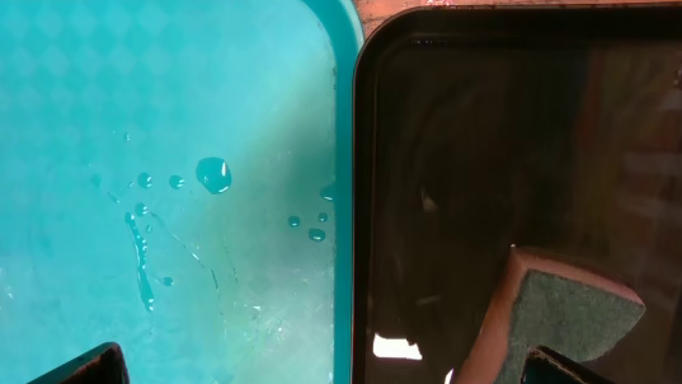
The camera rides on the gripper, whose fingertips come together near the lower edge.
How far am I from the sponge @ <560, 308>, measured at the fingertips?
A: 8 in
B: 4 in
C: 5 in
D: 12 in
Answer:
C
